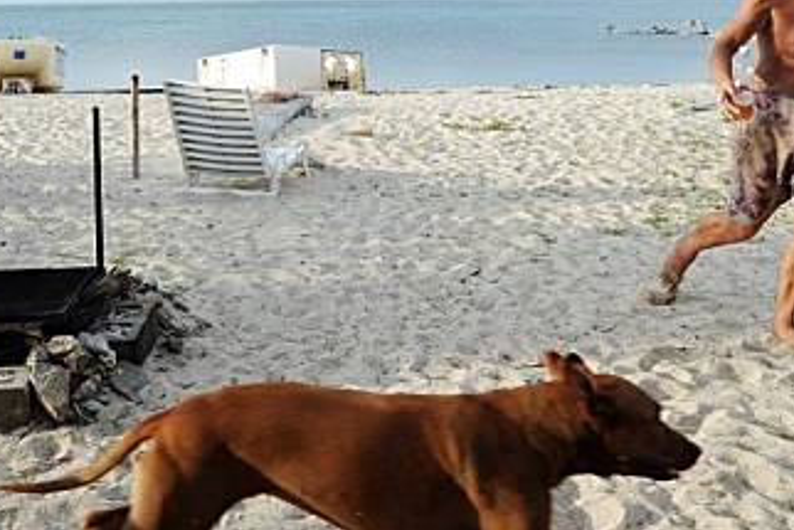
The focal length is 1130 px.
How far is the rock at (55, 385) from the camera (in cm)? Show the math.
Edge pixels: (44, 348), (53, 422)
True size ≈ 32.4 cm
Size in the image = √((53 - 44)² + (422 - 348)²) = 75 px
Depth = focal length · true size / size in the image = 1130 · 32.4 / 75 = 488.2 cm
